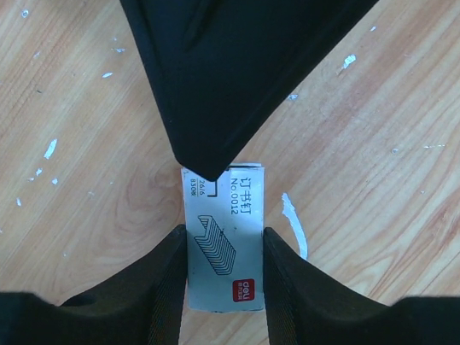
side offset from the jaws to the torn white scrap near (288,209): right 3cm
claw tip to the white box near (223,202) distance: 2cm
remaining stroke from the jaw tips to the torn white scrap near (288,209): 1cm
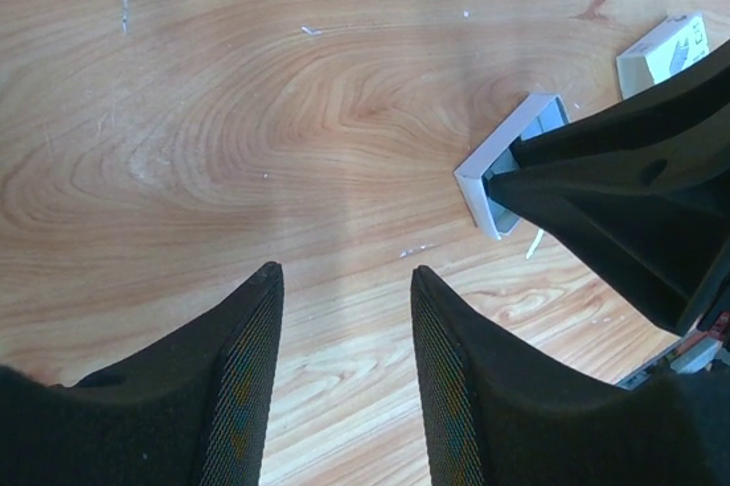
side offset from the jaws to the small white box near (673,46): right 15cm
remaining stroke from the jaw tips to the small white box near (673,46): 15cm
